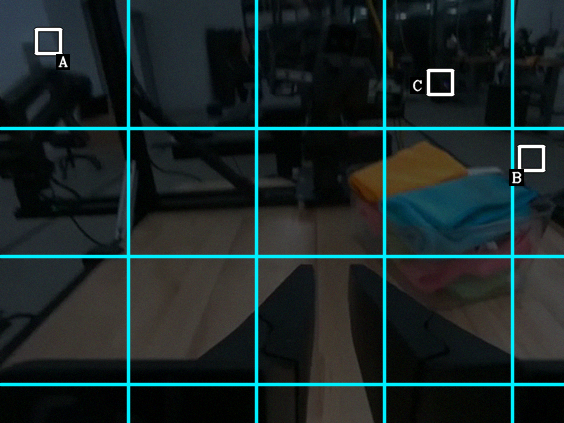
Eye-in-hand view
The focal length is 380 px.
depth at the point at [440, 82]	5.49 meters
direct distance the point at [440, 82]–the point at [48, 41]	5.03 meters
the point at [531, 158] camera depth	3.77 meters
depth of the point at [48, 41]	4.28 meters
